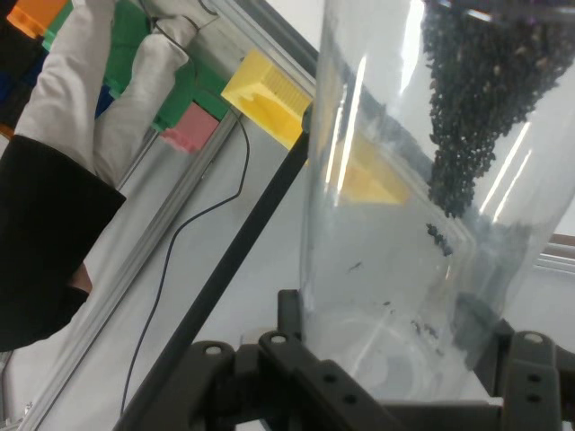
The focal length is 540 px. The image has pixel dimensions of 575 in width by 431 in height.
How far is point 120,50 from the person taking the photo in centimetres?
220.4

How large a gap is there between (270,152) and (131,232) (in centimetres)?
101.9

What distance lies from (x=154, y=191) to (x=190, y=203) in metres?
0.509

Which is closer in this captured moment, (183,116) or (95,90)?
(95,90)

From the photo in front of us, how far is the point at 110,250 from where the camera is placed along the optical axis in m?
2.794

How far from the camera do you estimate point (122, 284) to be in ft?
7.631

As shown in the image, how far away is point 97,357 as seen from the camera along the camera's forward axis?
2.185 meters

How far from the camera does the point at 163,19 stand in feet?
7.403

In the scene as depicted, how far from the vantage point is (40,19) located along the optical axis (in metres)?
2.016

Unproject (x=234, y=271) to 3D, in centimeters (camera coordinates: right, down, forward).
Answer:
(-5.8, 6.1, 59.1)

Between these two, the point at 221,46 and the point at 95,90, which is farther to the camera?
the point at 221,46

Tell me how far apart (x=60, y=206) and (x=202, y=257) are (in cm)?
54.7

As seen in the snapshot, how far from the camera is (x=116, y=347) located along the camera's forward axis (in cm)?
210.9

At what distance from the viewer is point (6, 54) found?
8.501ft

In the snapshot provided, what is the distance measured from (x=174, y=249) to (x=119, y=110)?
61.0 centimetres

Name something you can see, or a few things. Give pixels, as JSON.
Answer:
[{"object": "granules", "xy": [467, 118]}, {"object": "jar", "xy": [403, 224]}]

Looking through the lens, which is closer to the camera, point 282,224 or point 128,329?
point 282,224

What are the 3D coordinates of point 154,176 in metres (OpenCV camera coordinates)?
(-0.731, -0.218, 3.005)
